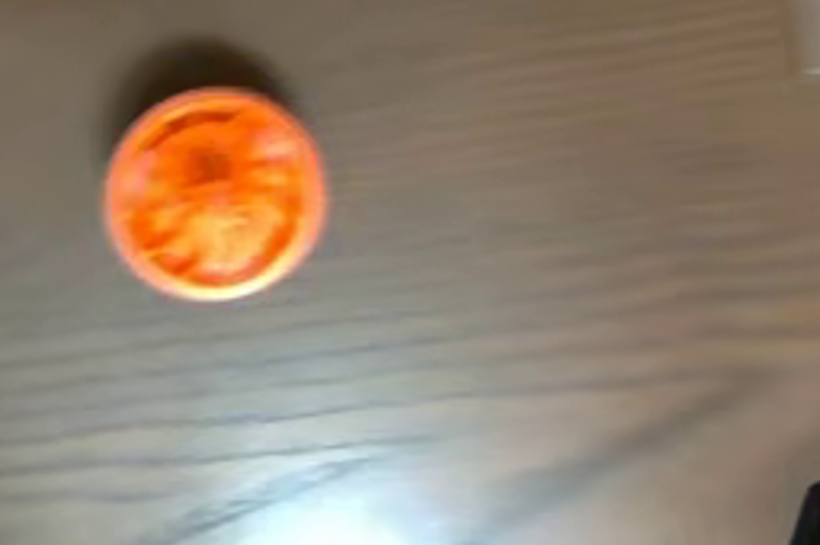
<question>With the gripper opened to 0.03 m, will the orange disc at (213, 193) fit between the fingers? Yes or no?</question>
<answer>No.</answer>
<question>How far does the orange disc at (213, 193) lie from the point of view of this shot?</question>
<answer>About 0.259 m.</answer>
